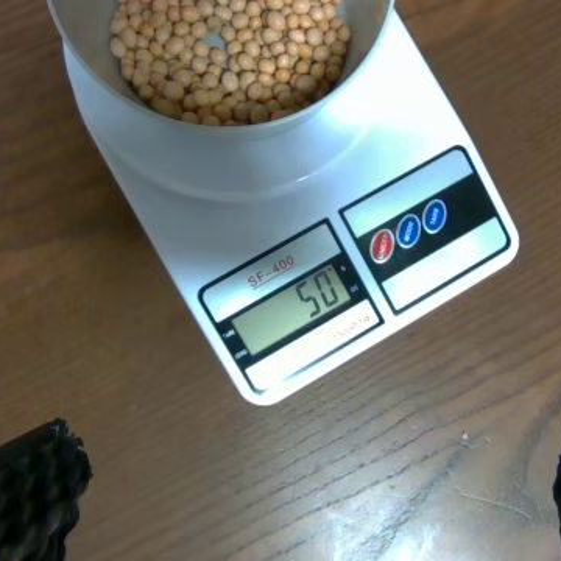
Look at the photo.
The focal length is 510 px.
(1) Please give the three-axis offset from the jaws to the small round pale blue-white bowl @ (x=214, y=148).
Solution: 2 in left, 1 in up and 5 in forward to get there.
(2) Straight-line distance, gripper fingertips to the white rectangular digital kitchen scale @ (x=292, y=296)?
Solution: Looks like 5 in.
